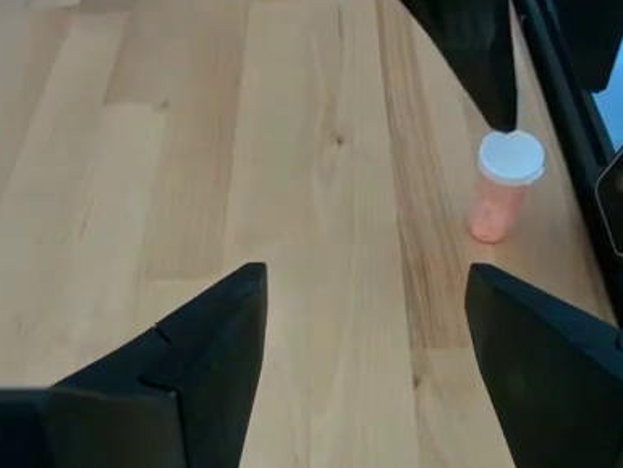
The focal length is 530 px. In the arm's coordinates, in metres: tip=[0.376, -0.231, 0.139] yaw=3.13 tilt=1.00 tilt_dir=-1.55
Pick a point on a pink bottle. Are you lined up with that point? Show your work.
Pink bottle: at (502, 191)
Where the gripper would land if lowered vertically: (361, 448)
Gap right in the picture ≈ 0.066 m
Gap up in the picture ≈ 0.091 m
Picture right, in the arm's axes = (cos(yaw), sin(yaw)) = (cos(3.13), sin(3.13)) = (-1.000, 0.012)
Picture up, in the arm's axes = (-sin(yaw), cos(yaw)) = (-0.012, -1.000)
Move = gap right · picture right + gap up · picture up = 0.066 · (-1.000, 0.012) + 0.091 · (-0.012, -1.000) = (-0.067, -0.090) m
Target = tip + move = (0.376, -0.231) + (-0.067, -0.090) = (0.309, -0.321) m
Length of the move = √((-0.067)² + (-0.090)²) = 0.112 m
Lined up (within 0.02 m)? 0.112 ≥ 0.02, so no
